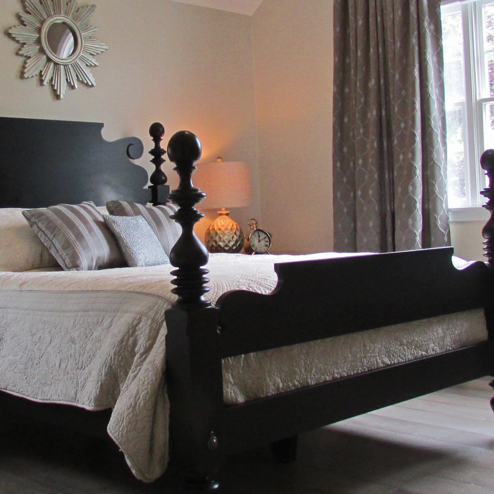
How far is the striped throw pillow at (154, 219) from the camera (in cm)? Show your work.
Edges: (106, 202), (171, 248)
Actual span ~ 38.7 cm
Apparent span = sqrt((171 - 106)**2 + (248 - 202)**2) = 80 px
Focal length ~ 800 px
Depth = focal length * actual span / apparent span = 800 * 38.7 / 80 = 387.0 cm
